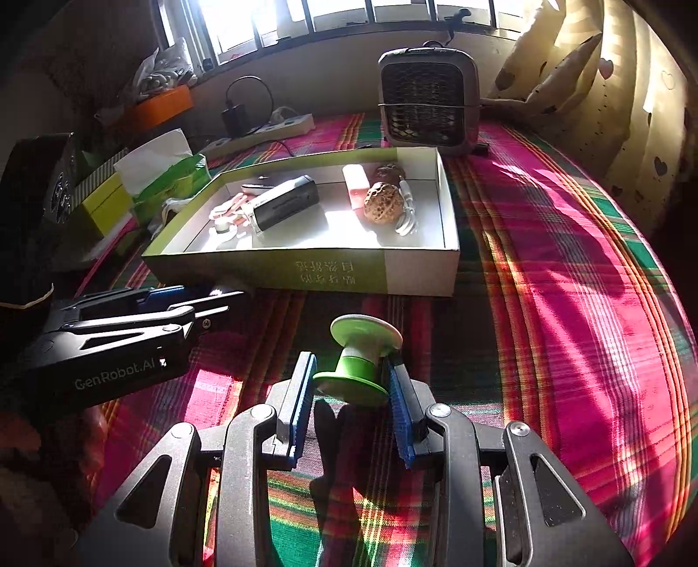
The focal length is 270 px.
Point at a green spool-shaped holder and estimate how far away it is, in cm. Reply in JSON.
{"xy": [367, 339], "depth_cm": 11.7}
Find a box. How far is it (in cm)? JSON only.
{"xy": [323, 249], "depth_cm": 13.8}
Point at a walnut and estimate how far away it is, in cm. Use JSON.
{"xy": [381, 203], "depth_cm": 18.3}
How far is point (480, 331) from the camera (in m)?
0.131
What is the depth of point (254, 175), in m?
0.265
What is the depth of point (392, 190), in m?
0.184
